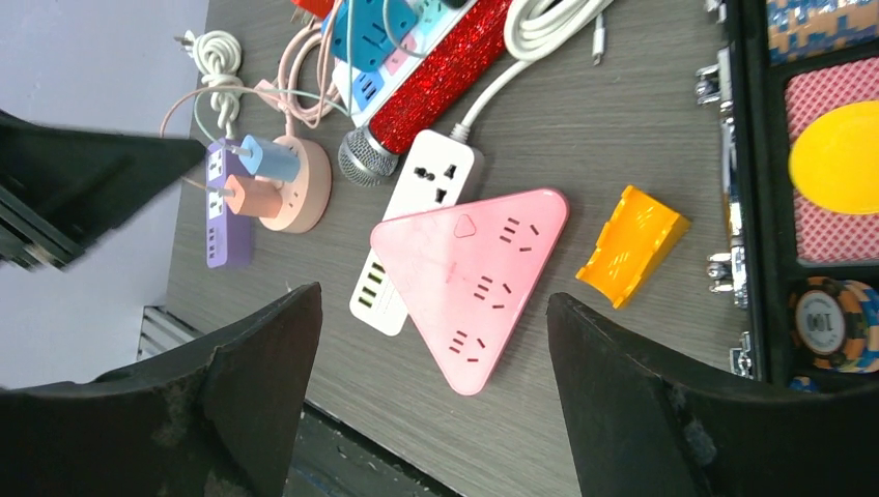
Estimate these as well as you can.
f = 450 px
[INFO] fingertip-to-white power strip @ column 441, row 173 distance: 193mm
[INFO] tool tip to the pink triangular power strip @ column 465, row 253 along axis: 105mm
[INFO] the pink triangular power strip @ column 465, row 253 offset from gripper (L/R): right 18mm
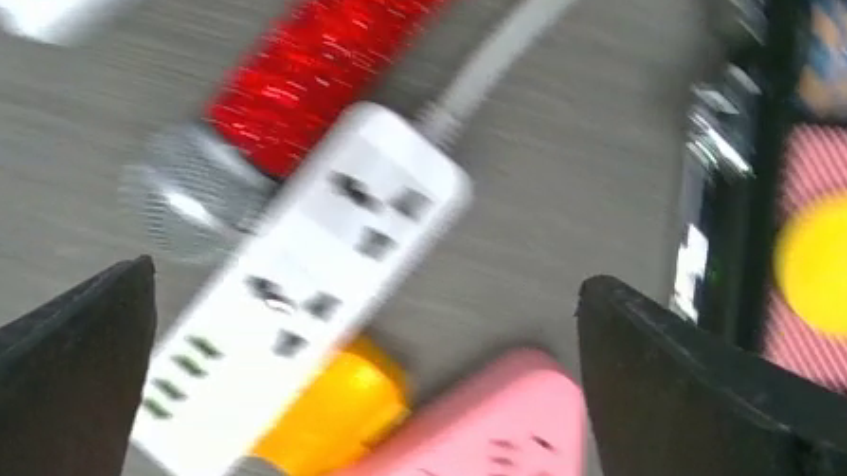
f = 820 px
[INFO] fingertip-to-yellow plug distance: 165mm
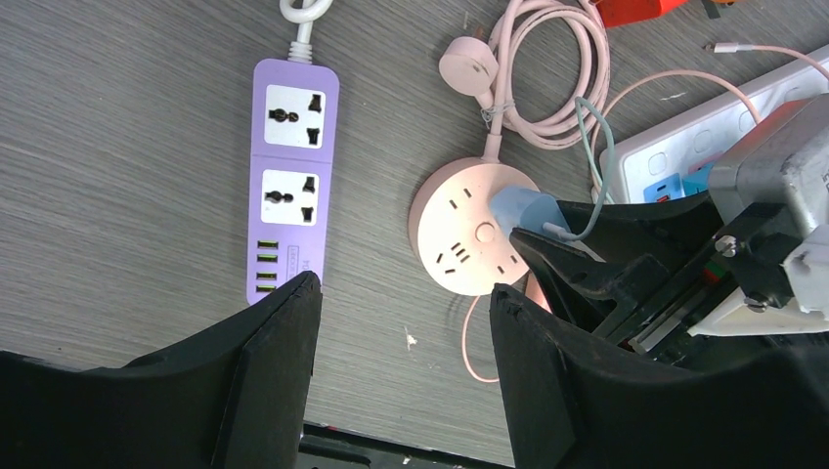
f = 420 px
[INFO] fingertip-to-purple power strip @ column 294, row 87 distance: 157mm
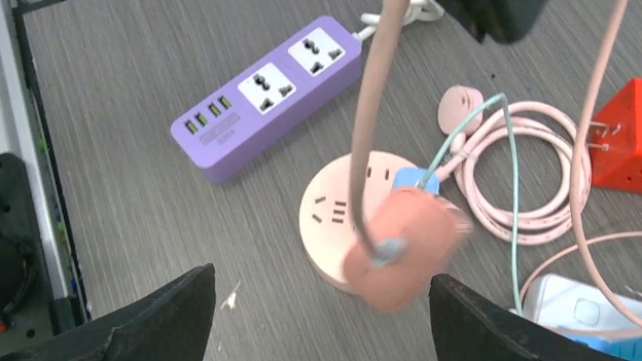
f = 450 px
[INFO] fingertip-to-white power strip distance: 207mm
